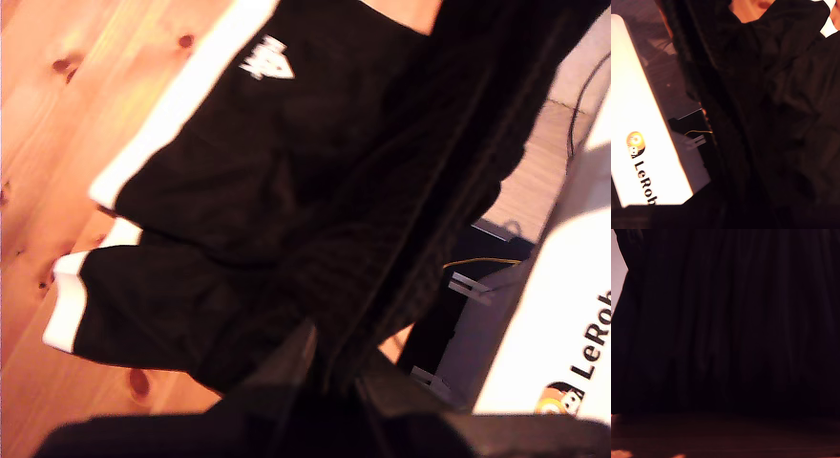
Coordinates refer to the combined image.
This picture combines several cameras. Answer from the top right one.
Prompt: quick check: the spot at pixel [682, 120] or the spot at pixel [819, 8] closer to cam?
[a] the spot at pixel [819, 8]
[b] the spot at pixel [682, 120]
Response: [a] the spot at pixel [819, 8]

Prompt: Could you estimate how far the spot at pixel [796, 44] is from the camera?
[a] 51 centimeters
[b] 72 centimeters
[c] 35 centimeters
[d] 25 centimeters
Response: [c] 35 centimeters

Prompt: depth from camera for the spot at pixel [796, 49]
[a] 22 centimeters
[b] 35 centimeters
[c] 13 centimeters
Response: [b] 35 centimeters

